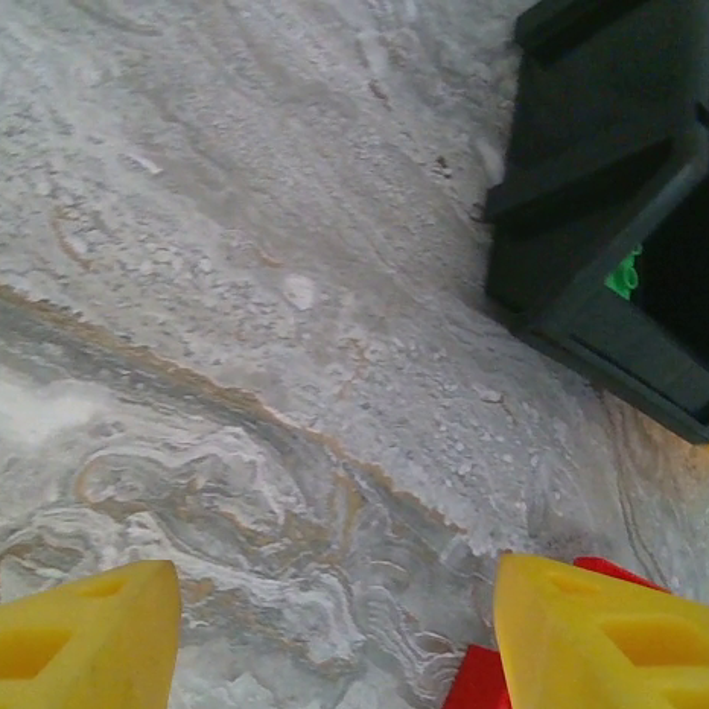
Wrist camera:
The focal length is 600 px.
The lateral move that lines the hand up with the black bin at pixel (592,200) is 3 in to the right.
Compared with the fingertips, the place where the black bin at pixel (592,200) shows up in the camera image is higher.
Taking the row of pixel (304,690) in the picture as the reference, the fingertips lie above it.
